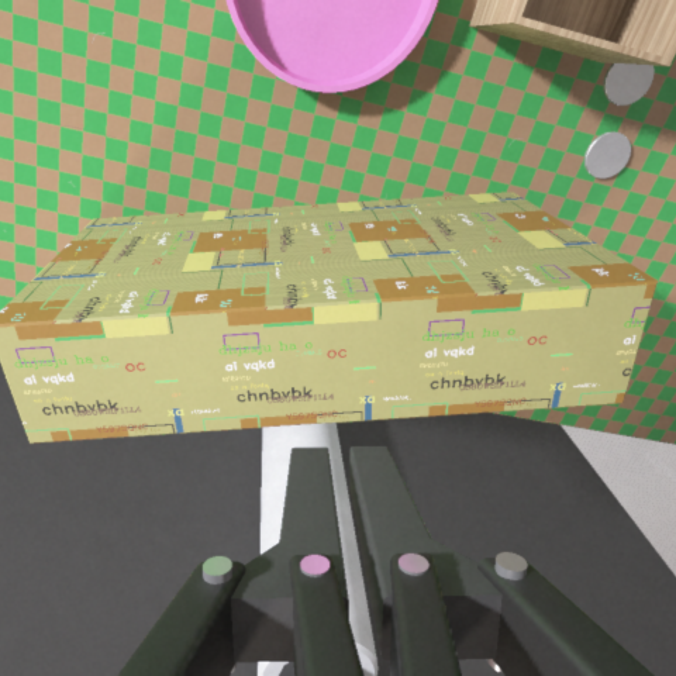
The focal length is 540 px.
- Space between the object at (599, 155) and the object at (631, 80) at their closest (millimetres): 11
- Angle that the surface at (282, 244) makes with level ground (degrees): 90
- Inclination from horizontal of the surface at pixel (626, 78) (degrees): 0
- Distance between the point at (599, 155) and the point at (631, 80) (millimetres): 31
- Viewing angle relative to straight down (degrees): 29
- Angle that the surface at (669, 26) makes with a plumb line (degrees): 0
